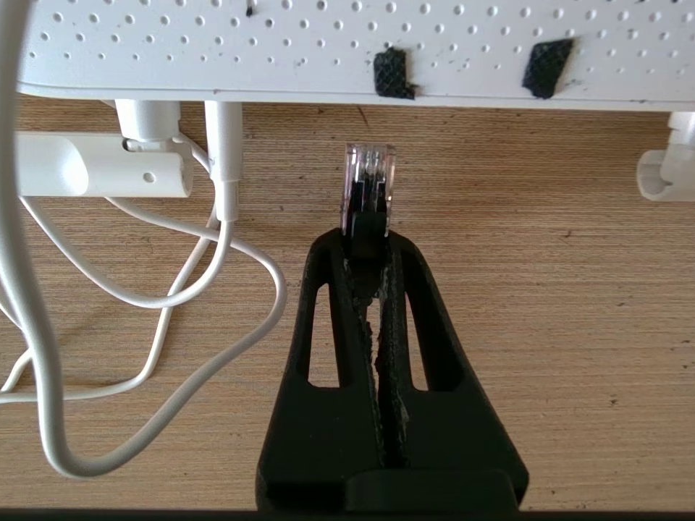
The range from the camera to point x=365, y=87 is 11 cm.
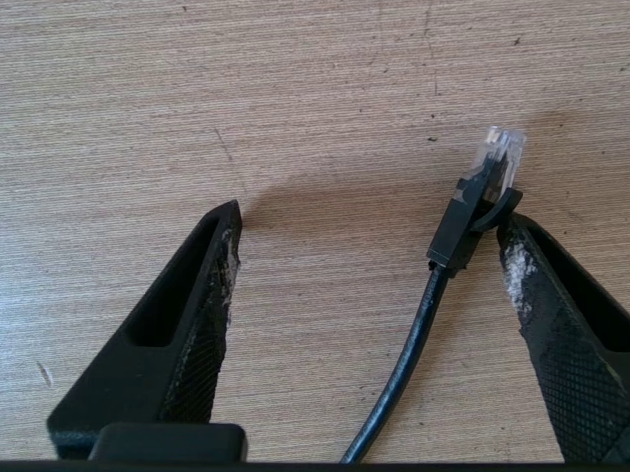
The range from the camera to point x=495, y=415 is 15 cm.
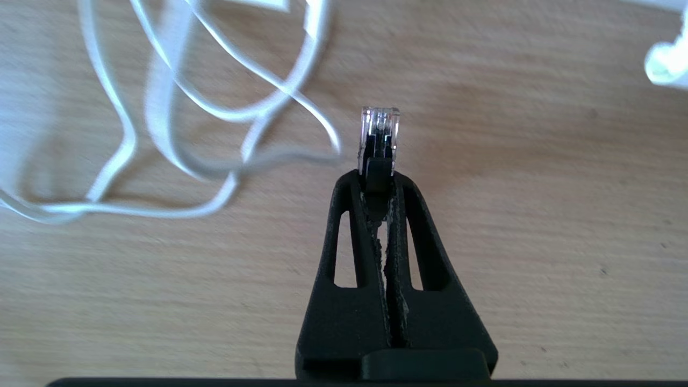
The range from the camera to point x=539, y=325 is 20 cm.
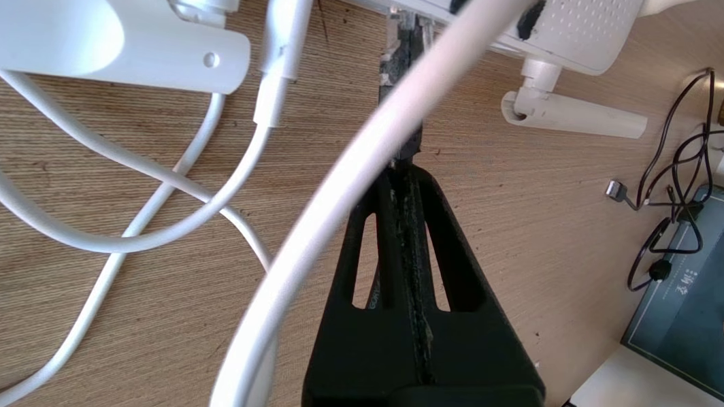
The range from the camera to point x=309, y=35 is 13 cm.
